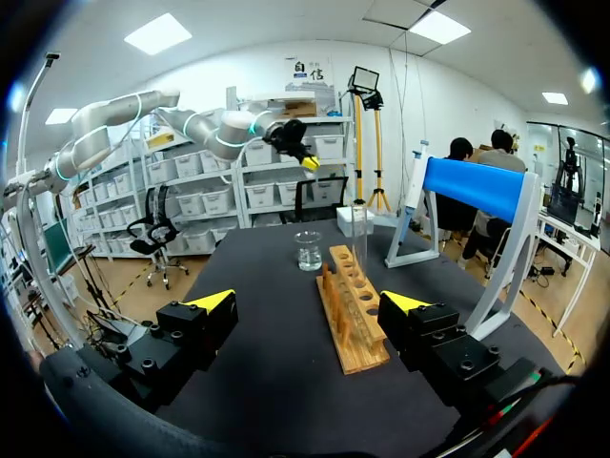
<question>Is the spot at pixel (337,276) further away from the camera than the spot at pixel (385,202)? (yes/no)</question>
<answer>No</answer>
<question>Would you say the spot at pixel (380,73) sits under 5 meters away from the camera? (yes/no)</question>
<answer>Yes</answer>
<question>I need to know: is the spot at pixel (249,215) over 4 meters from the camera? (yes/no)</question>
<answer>No</answer>
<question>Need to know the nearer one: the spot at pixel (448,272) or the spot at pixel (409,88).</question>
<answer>spot at pixel (448,272)</answer>
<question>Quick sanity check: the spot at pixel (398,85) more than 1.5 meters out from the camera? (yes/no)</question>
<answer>Yes</answer>
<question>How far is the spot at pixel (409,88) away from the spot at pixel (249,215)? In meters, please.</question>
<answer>2.69</answer>
